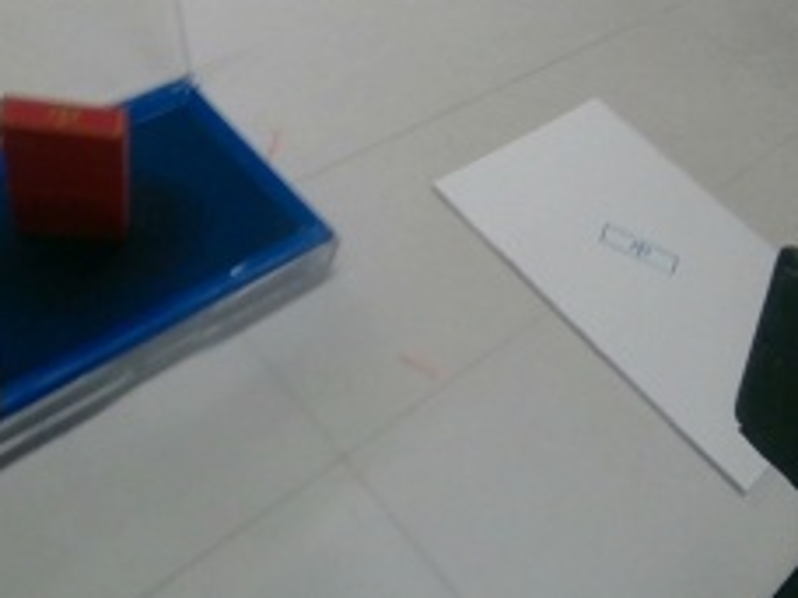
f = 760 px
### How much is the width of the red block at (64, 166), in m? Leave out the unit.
0.034

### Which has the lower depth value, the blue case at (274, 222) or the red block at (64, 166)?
red block

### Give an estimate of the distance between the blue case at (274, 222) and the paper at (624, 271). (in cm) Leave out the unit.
13.3

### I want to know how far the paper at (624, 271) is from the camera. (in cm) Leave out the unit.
28.1

